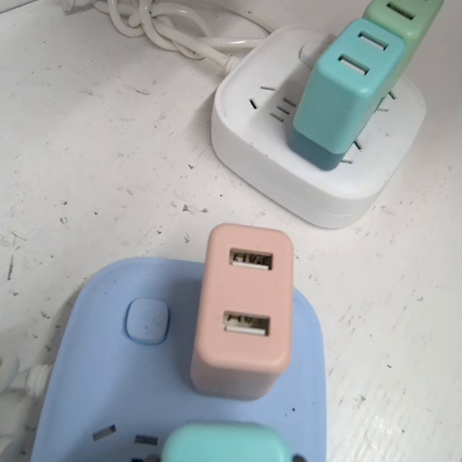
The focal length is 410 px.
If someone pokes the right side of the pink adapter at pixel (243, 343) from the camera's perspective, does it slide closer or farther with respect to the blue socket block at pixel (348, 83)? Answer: farther
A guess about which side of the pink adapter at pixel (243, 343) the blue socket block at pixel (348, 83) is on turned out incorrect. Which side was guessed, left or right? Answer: left
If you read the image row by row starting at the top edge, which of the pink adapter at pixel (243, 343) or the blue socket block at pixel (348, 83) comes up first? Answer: the blue socket block
